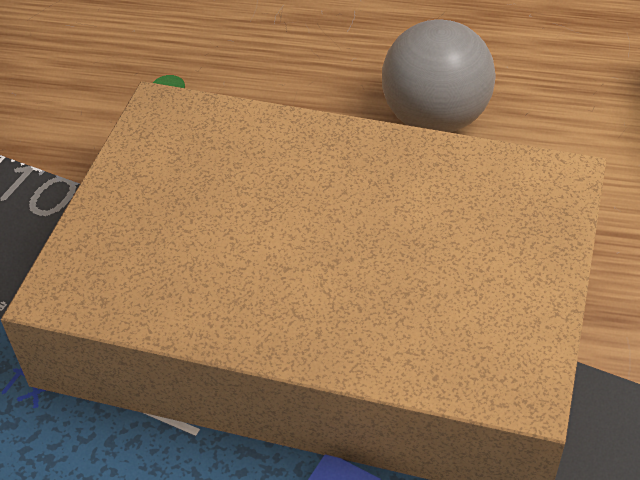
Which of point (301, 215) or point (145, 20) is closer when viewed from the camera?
point (301, 215)

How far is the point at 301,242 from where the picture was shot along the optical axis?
435 mm

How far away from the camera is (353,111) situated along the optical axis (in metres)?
0.559

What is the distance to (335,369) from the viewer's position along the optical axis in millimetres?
393

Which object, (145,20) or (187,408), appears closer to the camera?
(187,408)

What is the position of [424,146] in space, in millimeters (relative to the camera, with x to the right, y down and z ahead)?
(46, -41, 470)

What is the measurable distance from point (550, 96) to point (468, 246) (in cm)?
16.5

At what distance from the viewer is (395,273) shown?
423 millimetres

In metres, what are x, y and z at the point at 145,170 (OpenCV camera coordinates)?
(-0.077, -0.030, 0.465)

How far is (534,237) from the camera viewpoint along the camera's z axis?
1.420ft

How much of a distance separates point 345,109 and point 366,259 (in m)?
0.153

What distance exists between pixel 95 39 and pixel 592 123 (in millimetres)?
280

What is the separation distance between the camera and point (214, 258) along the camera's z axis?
430 mm

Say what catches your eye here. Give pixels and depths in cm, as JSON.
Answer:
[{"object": "ball", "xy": [438, 76], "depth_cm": 50.3}]

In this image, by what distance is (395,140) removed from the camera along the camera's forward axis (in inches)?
18.61

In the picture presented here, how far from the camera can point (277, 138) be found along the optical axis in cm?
47.6

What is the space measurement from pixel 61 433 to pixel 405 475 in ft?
0.464

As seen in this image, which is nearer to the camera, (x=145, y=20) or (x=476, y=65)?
(x=476, y=65)
